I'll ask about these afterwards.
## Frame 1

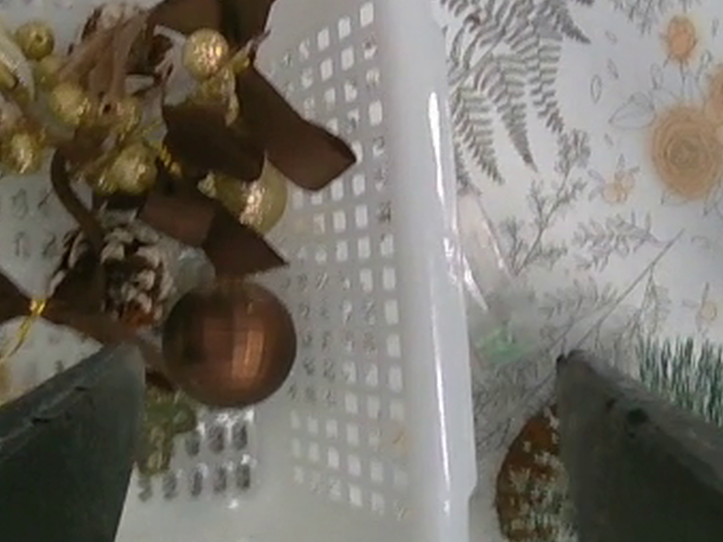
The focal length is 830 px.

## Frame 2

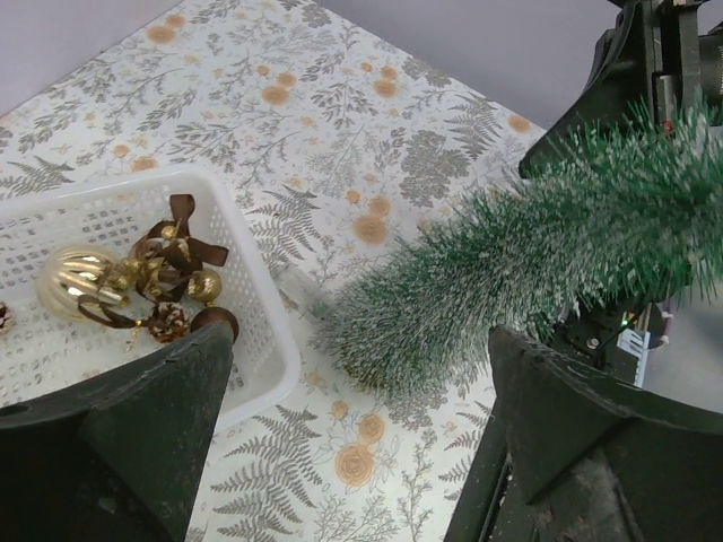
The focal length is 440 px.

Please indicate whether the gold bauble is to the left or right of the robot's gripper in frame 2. left
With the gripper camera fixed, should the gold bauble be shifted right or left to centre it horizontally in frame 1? right
